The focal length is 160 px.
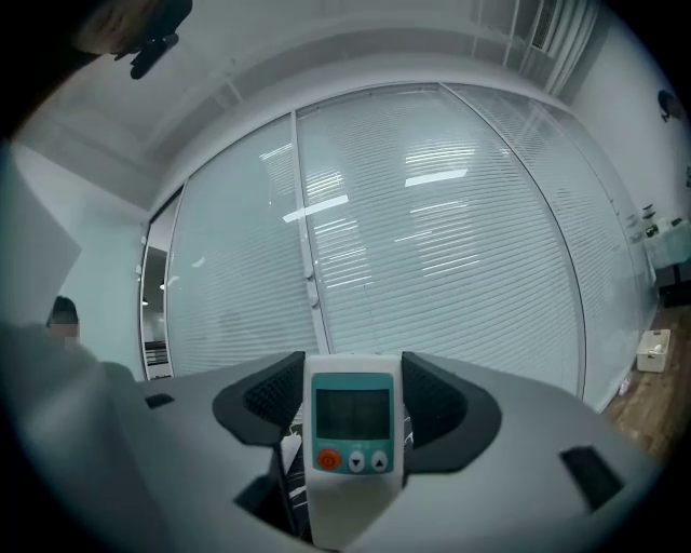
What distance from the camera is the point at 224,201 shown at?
0.745m

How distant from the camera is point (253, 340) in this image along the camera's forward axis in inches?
22.16

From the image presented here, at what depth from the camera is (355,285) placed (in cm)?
53.6

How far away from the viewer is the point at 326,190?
2.062 feet

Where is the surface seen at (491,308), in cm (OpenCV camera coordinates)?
(47.2, 10.9, 42.5)

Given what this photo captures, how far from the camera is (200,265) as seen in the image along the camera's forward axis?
69.4 cm

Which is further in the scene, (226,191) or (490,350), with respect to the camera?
(226,191)

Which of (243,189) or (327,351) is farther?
(243,189)

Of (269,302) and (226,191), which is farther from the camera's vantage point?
(226,191)

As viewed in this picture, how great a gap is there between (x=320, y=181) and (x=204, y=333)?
0.892 meters

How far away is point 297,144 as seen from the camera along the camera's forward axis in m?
0.717

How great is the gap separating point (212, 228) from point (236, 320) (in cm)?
54.0

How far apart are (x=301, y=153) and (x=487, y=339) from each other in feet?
3.660

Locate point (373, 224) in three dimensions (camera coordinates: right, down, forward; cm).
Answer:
(9.2, -18.1, 56.2)

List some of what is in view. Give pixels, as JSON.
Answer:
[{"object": "remote control", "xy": [351, 433]}, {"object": "glass wall", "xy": [432, 250]}]

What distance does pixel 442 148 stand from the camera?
55.9cm

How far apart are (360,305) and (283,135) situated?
1.063 metres

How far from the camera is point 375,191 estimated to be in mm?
585
